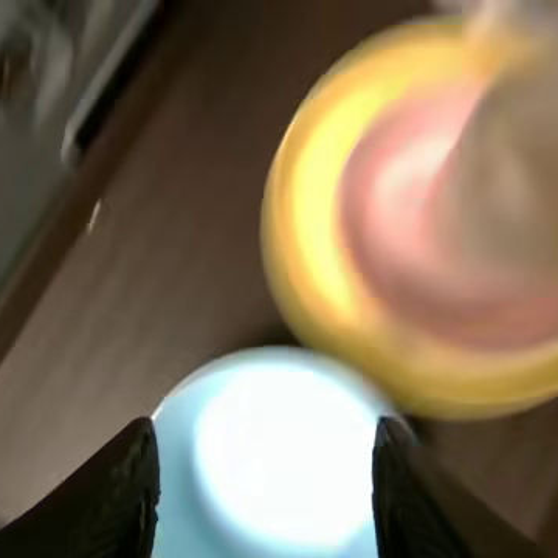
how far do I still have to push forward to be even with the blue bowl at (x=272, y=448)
approximately 11.5 cm
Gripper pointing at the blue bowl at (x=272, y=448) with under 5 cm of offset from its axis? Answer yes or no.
no
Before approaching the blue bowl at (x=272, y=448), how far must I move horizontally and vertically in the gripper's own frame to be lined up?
0.6 cm to the right / 10.5 cm down
